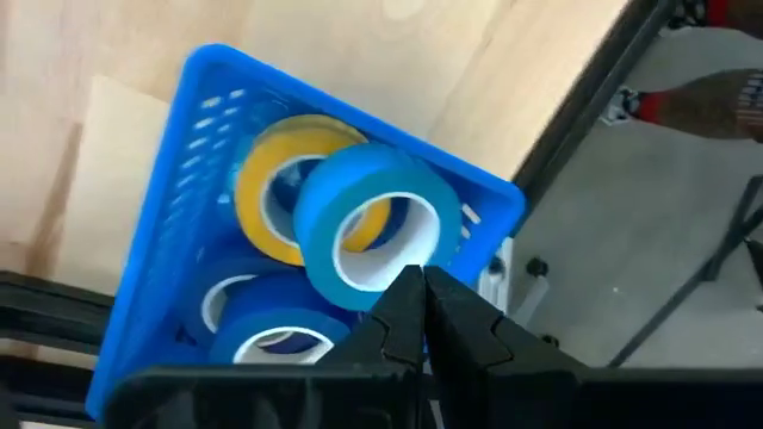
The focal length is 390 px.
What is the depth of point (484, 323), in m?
0.070
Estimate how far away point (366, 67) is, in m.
0.163
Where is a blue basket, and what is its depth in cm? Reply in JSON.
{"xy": [236, 94], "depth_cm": 13.1}
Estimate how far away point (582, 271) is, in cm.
129.6
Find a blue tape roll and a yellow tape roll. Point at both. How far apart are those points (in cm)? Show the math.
Blue tape roll: pixel (370, 173), depth ≈ 12.7 cm
Yellow tape roll: pixel (303, 137), depth ≈ 14.4 cm
Difference across the image ≈ 3.0 cm
Depth difference = 14.4 - 12.7 = 1.7 cm
Distance = √(difference across the image² + depth difference²) = √(3.0² + 1.7²) = 3.4 cm
